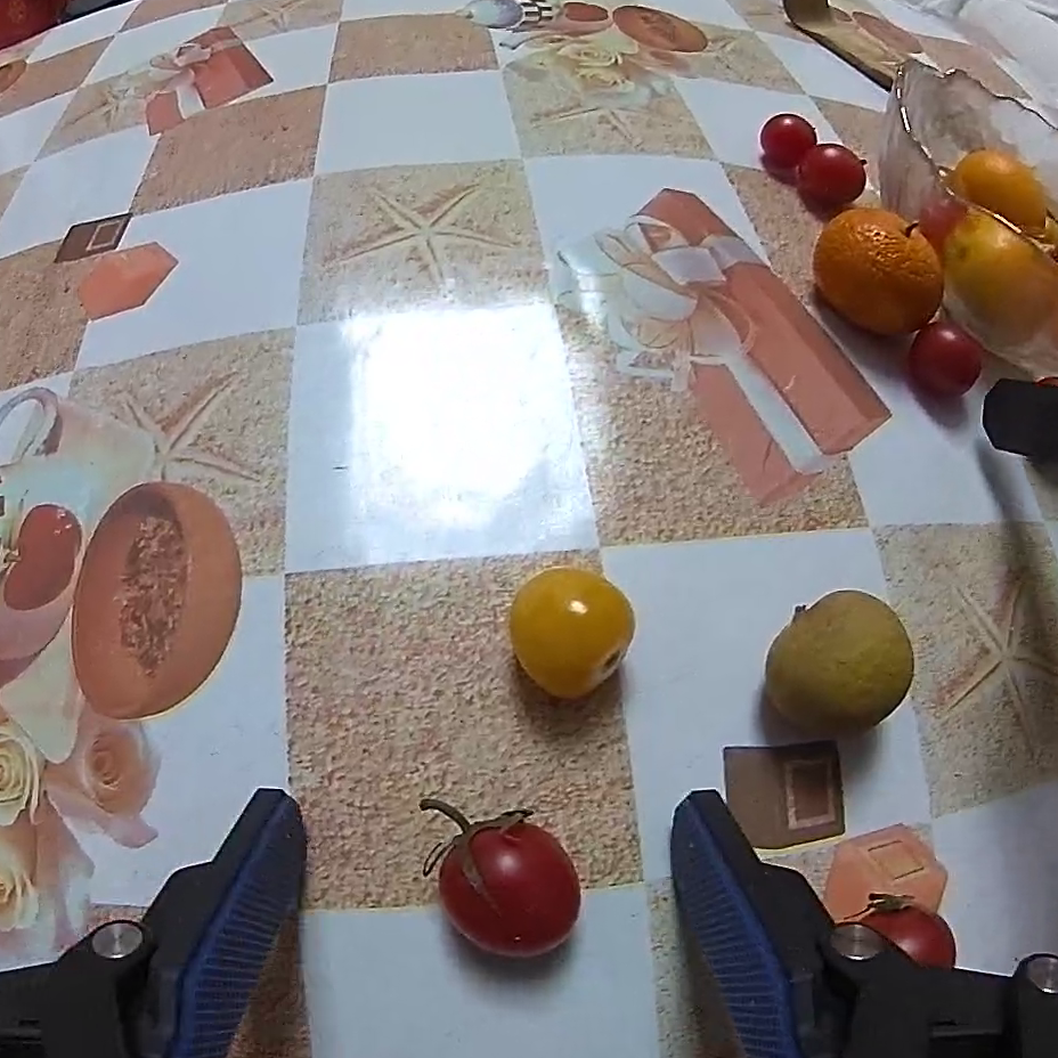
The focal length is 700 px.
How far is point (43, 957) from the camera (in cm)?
11.2
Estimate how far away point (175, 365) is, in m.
0.16
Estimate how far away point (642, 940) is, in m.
0.12
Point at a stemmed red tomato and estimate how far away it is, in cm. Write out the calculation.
Pixel: (509, 886)
Opposite edges: (426, 878), (578, 878)
Apparent size = 578 − 426 = 152 px
Physical size ≈ 2.4 cm
Distance from the camera = focal length × physical size / apparent size = 700 × 2.4 / 152 = 11.1 cm
